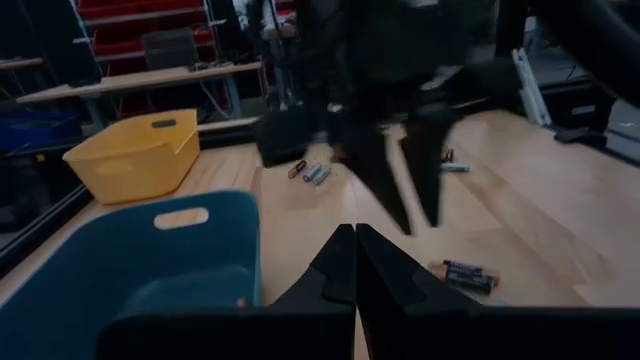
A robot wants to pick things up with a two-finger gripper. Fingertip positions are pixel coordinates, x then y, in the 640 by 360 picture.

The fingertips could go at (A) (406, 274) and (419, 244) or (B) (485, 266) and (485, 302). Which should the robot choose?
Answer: B

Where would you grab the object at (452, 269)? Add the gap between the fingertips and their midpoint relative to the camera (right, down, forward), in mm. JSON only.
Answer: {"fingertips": [[461, 298], [467, 262]], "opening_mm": 42, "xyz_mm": [115, 78, 260]}

